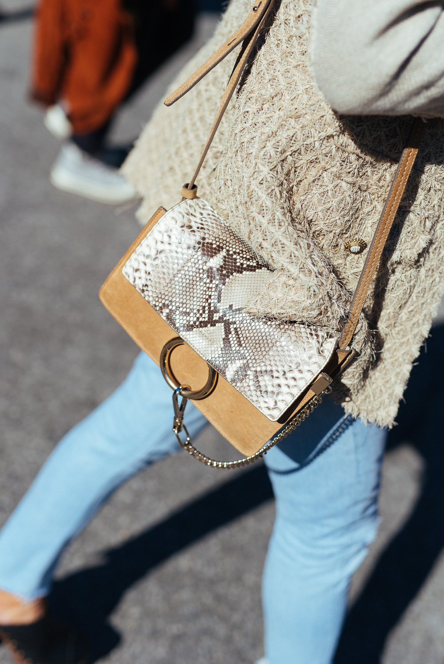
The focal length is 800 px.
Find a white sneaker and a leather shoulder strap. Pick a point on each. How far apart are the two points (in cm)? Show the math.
White sneaker: at (89, 177), depth ≈ 204.2 cm
Leather shoulder strap: at (383, 229), depth ≈ 71.6 cm
Offset in the image plane ≈ 56.9 cm
Depth offset = 204.2 - 71.6 = 132.6 cm
Total distance = √(offset in the image plane² + depth offset²) = √(56.9² + 132.6²) = 144.3 cm
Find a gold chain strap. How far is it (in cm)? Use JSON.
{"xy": [254, 456], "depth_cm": 78.5}
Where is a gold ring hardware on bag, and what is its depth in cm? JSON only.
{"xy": [173, 379], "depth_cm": 80.6}
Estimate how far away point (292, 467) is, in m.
0.862
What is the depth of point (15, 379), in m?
1.482
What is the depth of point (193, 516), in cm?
130.5
